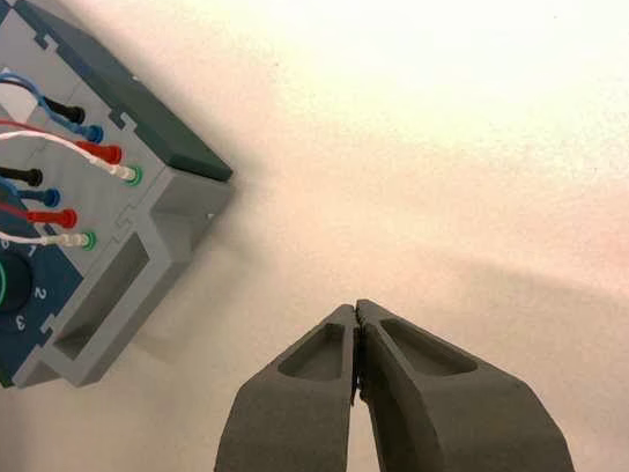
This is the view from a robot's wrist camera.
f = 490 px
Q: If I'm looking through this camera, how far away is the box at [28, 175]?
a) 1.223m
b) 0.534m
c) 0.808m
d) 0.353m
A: d
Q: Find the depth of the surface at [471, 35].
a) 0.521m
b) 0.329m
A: b
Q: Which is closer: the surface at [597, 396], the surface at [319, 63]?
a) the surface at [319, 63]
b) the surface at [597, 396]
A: b
